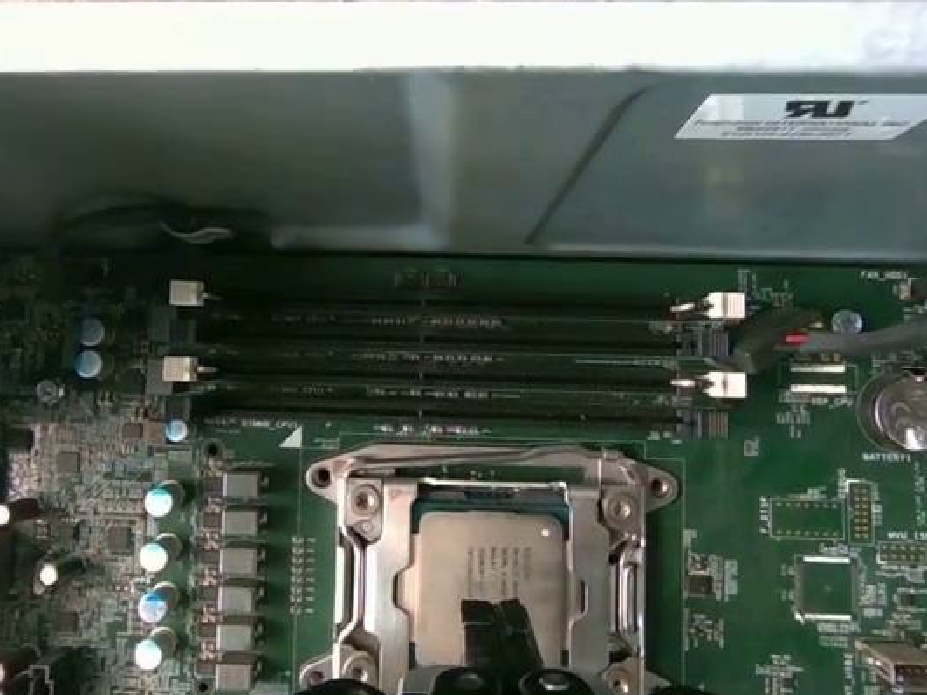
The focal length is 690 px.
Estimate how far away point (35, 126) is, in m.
0.113
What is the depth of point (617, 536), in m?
0.186
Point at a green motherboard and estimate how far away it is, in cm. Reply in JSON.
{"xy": [103, 378], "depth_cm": 20.0}
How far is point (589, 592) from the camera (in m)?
0.182
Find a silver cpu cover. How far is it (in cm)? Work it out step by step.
Position in the image: (538, 528)
Edge pixels: (337, 562), (645, 582)
Size in pixels = √((645 − 337)² + (582 − 562)²) = 309 px
Physical size ≈ 8.3 cm
Distance = focal length × physical size / size in pixels = 690 × 8.3 / 309 = 18.5 cm
